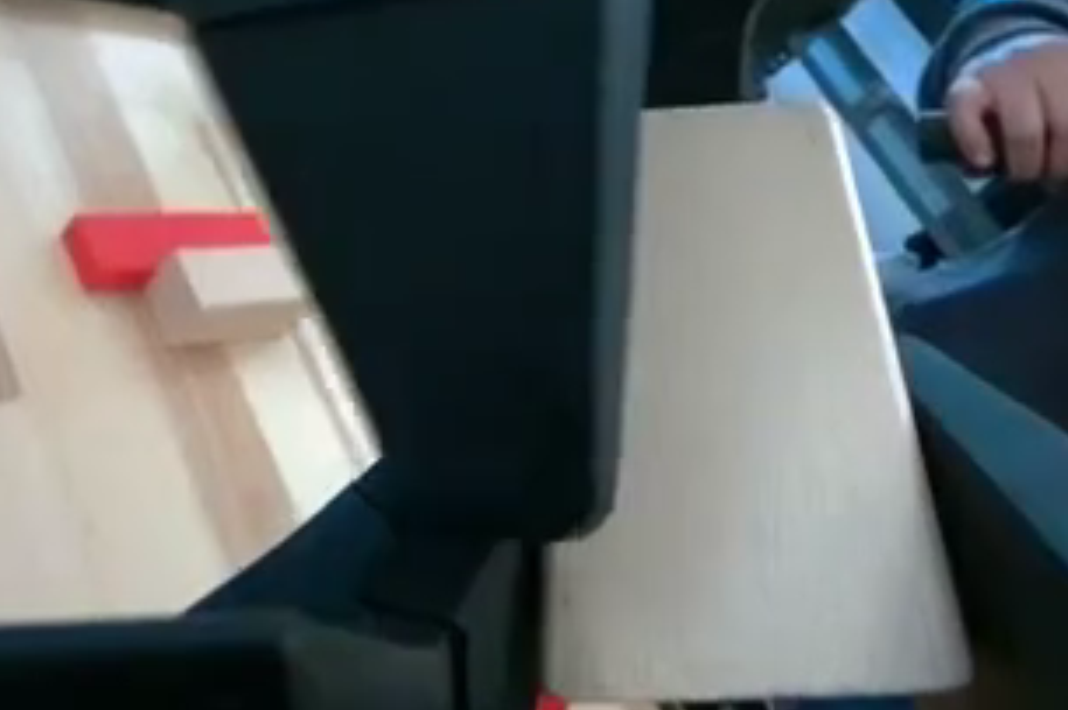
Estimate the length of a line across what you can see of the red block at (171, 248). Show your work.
True span ≈ 7.4 cm
Opposite edges: (68, 253), (257, 245)
Apparent span = √((257 - 68)² + (253 - 245)²) = 189 px
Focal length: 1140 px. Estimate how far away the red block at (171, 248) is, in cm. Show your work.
Depth = focal length × true span / apparent span = 1140 × 7.4 / 189 = 44.6 cm
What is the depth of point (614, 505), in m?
0.084
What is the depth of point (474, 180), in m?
0.070
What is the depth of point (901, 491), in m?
0.086
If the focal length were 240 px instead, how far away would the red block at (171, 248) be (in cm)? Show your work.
Depth = focal length × true span / apparent span = 240 × 7.4 / 189 = 9.4 cm
